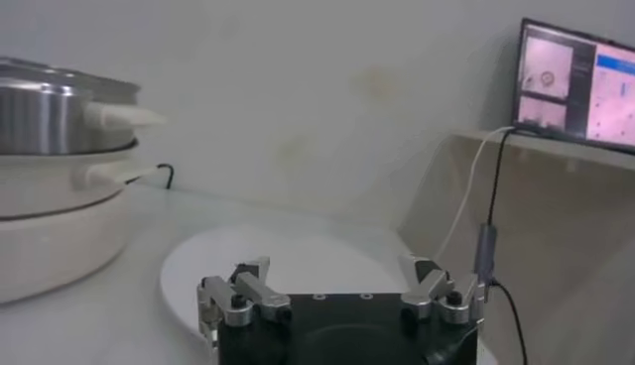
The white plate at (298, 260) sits 50 centimeters from the camera.
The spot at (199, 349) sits 31 centimeters from the camera.
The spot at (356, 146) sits 74 centimeters from the camera.
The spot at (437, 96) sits 73 centimeters from the camera.
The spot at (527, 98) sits 69 centimeters from the camera.
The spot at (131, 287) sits 37 centimeters from the camera.
